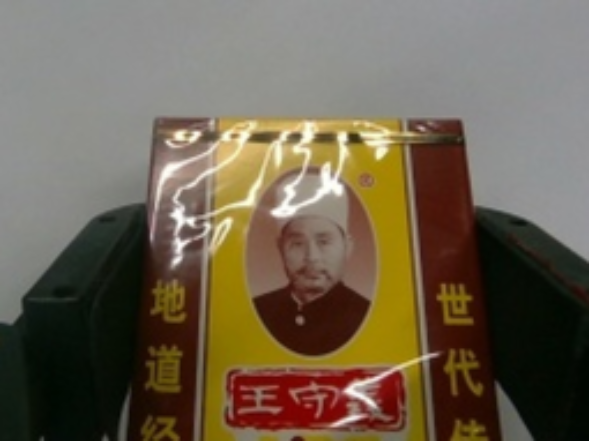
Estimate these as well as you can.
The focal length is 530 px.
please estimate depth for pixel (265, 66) It's roughly 139 mm from the lens.
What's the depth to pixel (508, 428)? Estimated at 100 mm.
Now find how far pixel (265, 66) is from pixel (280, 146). Best guess: 60 mm.
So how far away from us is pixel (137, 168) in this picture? About 128 mm.
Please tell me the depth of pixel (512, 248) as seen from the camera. Roughly 79 mm from the viewpoint.
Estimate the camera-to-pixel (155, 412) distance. Roughly 73 mm from the viewpoint.
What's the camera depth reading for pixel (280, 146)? It's 87 mm away.
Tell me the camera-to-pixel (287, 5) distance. I'd say 147 mm.
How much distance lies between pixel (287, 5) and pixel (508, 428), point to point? Roughly 116 mm.
